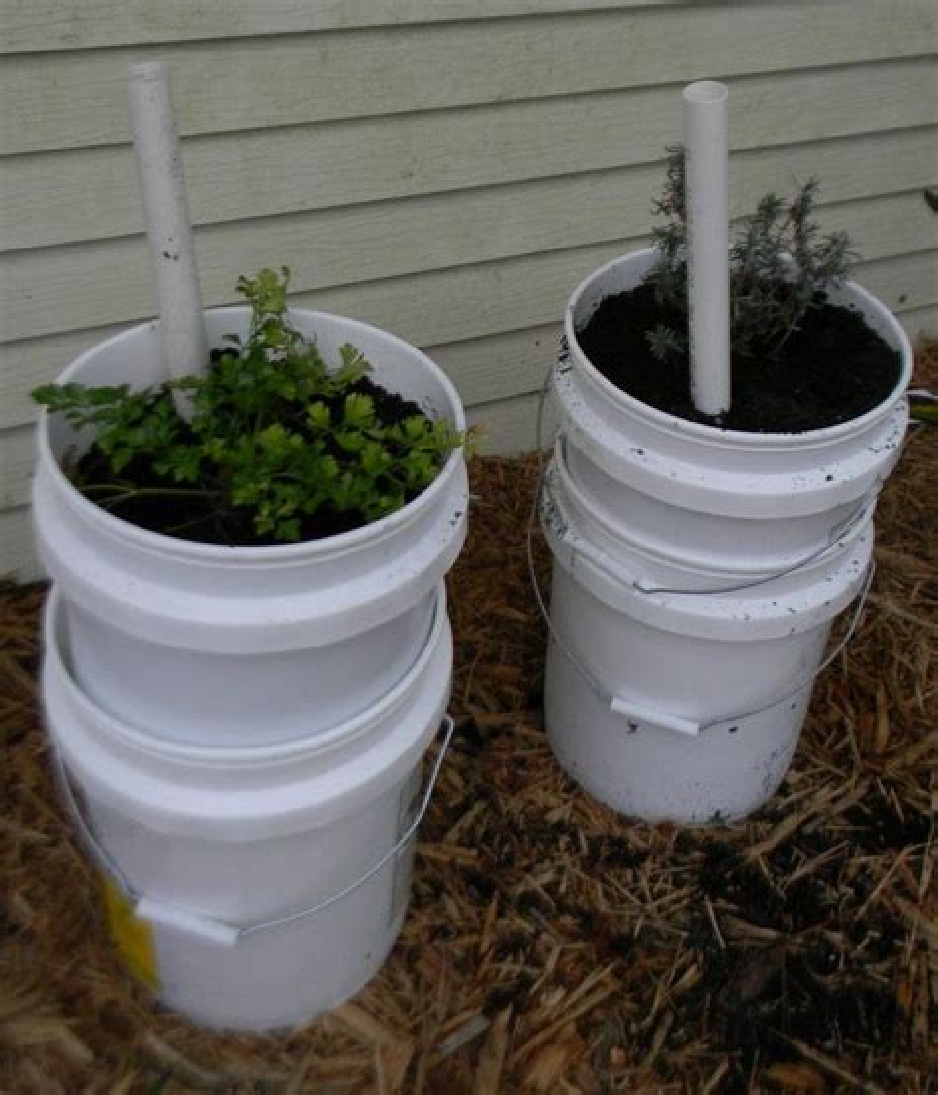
1. please estimate depth for the self watering planter @ 699,577
Options: 1.59m | 3.21m | 0.79m | 6.48m
1.59m
2. What is the depth value of the white pvc pipe @ 167,218?
Options: 0.63m | 1.38m | 3.01m | 0.29m
1.38m
3. How far back from the lens is the surface at 179,668?
Options: 0.90m | 1.95m | 1.32m | 2.87m
1.32m
4. What depth does the camera see the top bucket @ 248,597 at?
Options: 2.77m | 1.28m | 5.98m
1.28m
5. the depth at the surface at 276,46?
Options: 1.81m | 3.50m | 6.78m | 13.13m
1.81m
6. I want to know how far the stacked bucket pair @ 248,713 is from the camera.
Options: 2.66m | 1.35m
1.35m
7. Check: the surface at 24,620 nearer than 4m to camera?
Options: No | Yes
Yes
8. The bottom bucket @ 252,846 or the surface at 289,117, farther from camera?
Options: the bottom bucket @ 252,846 | the surface at 289,117
the surface at 289,117
